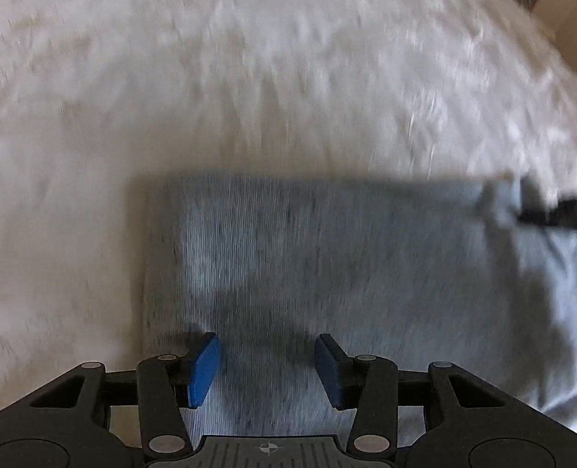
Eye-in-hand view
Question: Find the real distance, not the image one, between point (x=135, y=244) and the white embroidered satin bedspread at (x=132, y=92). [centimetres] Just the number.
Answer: 11.3

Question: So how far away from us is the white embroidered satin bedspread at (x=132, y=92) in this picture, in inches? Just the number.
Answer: 7.9

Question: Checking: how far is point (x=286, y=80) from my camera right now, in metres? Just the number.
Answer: 0.242

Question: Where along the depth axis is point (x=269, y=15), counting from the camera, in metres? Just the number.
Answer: 0.283

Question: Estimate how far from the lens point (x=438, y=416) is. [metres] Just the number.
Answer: 0.070

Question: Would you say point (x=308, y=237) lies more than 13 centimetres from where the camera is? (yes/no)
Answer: Yes

